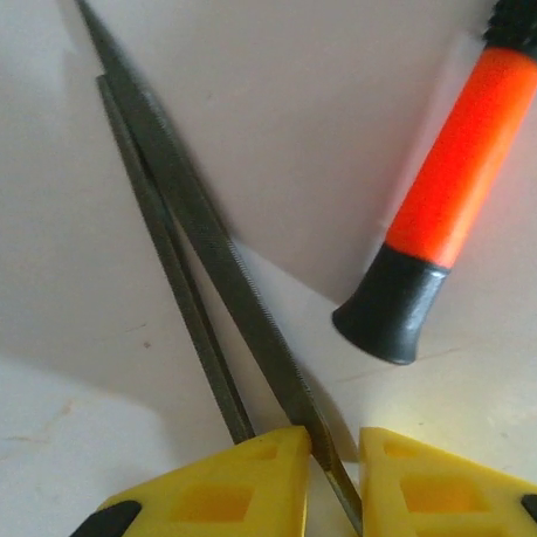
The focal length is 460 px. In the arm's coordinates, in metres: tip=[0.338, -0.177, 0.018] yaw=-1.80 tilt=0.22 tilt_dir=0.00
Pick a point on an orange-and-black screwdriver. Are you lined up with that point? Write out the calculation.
Orange-and-black screwdriver: at (384, 315)
Going straight down, the gripper lands at: (331, 451)
Error right in the image ≈ 0.010 m
Error up in the image ≈ 0.032 m
Image right, in the arm's axes = (cos(yaw), sin(yaw)) = (cos(-1.80), sin(-1.80)) = (-0.227, -0.974)
Image up, in the arm's axes = (-sin(yaw), cos(yaw)) = (0.974, -0.227)
Move = error right * image right + error up * image up = 0.010 * (-0.227, -0.974) + 0.032 * (0.974, -0.227) = (0.029, -0.017) m
New position = tip + move = (0.338, -0.177) + (0.029, -0.017) = (0.367, -0.194) m
Length of the move = sqrt(0.029^2 + (-0.017)^2) = 0.034 m
Lined up (within 0.02 m)? 0.034 >= 0.02, so no
